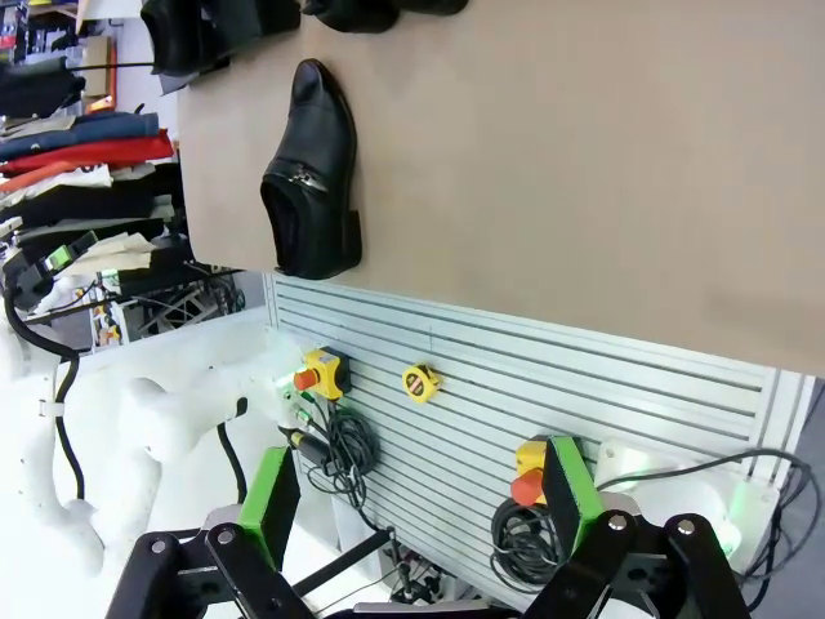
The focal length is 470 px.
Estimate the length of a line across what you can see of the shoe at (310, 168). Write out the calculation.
Real size ≈ 10.3 cm
Edges: (266, 171), (354, 167)
Apparent size = √((354 - 266)² + (171 - 167)²) = 88 px
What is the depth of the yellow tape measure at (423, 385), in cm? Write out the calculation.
Real size ≈ 5.9 cm
Edges: (407, 370), (433, 395)
Apparent size = √((433 - 407)² + (395 - 370)²) = 36 px
Depth = focal length × real size / apparent size = 470 × 5.9 / 36 = 77.0 cm
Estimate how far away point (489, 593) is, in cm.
78.7
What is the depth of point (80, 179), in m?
1.349
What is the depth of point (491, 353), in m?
0.650
